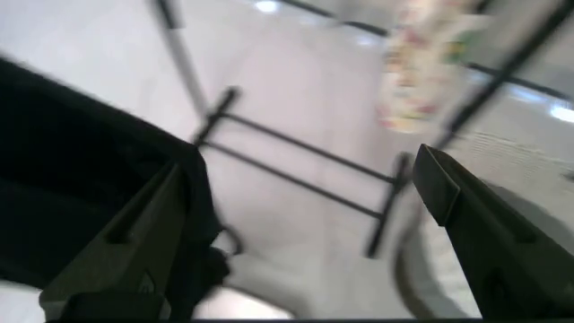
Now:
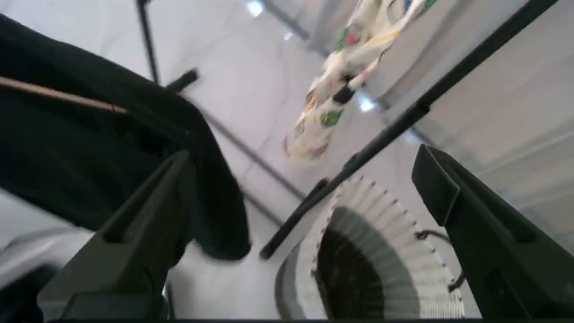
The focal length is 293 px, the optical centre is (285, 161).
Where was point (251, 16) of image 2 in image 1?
[268, 15]
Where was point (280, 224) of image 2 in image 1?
[375, 215]
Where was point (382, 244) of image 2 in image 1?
[514, 203]
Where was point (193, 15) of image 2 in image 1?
[213, 35]
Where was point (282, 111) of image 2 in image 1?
[333, 98]
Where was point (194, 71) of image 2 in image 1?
[233, 88]
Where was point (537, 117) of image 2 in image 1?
out of view
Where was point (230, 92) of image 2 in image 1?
[275, 97]
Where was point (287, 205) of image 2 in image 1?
[377, 193]
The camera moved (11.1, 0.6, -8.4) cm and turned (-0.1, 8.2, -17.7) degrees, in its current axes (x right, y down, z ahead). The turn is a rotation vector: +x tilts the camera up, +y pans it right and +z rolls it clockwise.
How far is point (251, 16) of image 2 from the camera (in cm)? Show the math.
In image 1: (268, 15)
Lens distortion: small
Corrected for the turn = (268, 15) rotated by (0.1, -8.2, 17.7) degrees = (272, 9)
Disparity in x = 272 - 251 = 21 px
Pixels from centre = 272 - 285 = -13 px
Depth = (focal length × move right - pixels from centre × move ahead) / disparity = (293 × 11.1 - (-13) × (-8.4)) / 21 = (3252.3 - 109.2) / 21 = 3143.1 / 21 = 149.7 cm
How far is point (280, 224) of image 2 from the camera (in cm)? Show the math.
In image 1: (375, 215)
Lens distortion: small
Corrected for the turn = (375, 215) rotated by (0.1, -8.2, 17.7) degrees = (312, 231)
Disparity in x = 312 - 280 = 32 px
Pixels from centre = 312 - 285 = 27 px
Depth = (focal length × move right - pixels from centre × move ahead) / disparity = (293 × 11.1 - 27 × (-8.4)) / 32 = (3252.3 - (-226.8)) / 32 = 3479.1 / 32 = 108.7 cm
